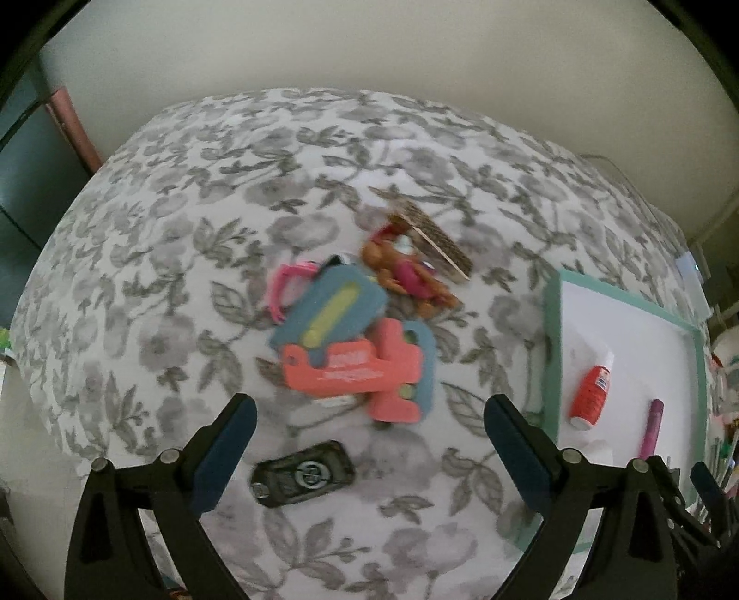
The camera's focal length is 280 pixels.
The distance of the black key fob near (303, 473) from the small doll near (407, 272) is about fifteen centimetres.
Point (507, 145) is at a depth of thirty-one centimetres.
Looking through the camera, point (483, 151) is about thirty centimetres away.
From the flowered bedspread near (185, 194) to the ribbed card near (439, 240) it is thirty-one centimetres.
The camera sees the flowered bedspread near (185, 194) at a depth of twenty-eight centimetres.
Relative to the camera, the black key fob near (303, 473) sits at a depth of fifteen centimetres.
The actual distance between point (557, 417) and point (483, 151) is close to thirty-two centimetres.
